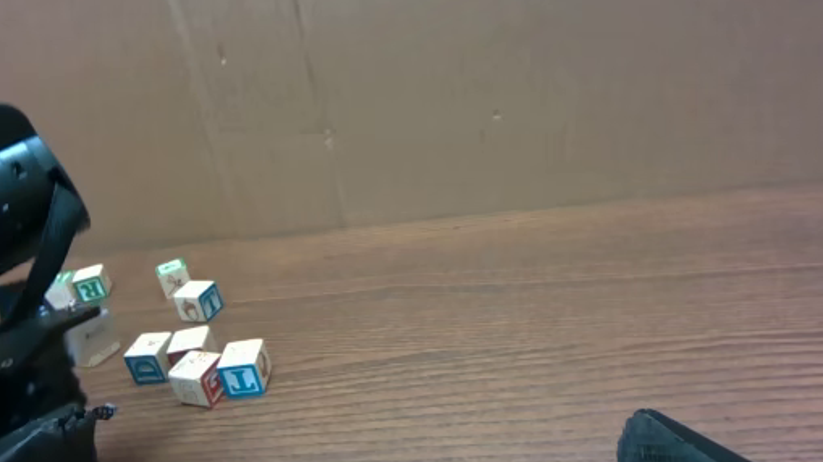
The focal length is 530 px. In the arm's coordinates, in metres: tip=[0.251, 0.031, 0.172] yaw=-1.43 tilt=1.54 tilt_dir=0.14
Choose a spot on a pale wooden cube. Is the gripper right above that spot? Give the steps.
Pale wooden cube: at (198, 388)
Where the gripper would land: below the picture
Offset right in the picture: about -0.161 m
Offset up in the picture: about 0.228 m
Picture right, in the arm's axes = (cos(yaw), sin(yaw)) = (cos(-1.43), sin(-1.43)) = (0.140, -0.990)
Picture up, in the arm's axes = (-sin(yaw), cos(yaw)) = (0.990, 0.140)
Move = offset right * picture right + offset up * picture up = -0.161 * (0.140, -0.990) + 0.228 * (0.990, 0.140) = (0.203, 0.191) m
Goal = tip + move = (0.251, 0.031) + (0.203, 0.191) = (0.454, 0.222) m
Length of the move = sqrt(0.203^2 + 0.191^2) = 0.279 m
Lined up (within 0.02 m)? 0.279 >= 0.02, so no
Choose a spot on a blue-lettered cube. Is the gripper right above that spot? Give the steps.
Blue-lettered cube: at (243, 365)
Where the gripper would land: below the picture
Offset right in the picture: about -0.124 m
Offset up in the picture: about 0.235 m
Picture right, in the arm's axes = (cos(yaw), sin(yaw)) = (cos(-1.43), sin(-1.43)) = (0.140, -0.990)
Picture up, in the arm's axes = (-sin(yaw), cos(yaw)) = (0.990, 0.140)
Move = offset right * picture right + offset up * picture up = -0.124 * (0.140, -0.990) + 0.235 * (0.990, 0.140) = (0.215, 0.156) m
Goal = tip + move = (0.251, 0.031) + (0.215, 0.156) = (0.466, 0.187) m
Length of the move = sqrt(0.215^2 + 0.156^2) = 0.266 m
Lined up (within 0.02 m)? 0.266 >= 0.02, so no
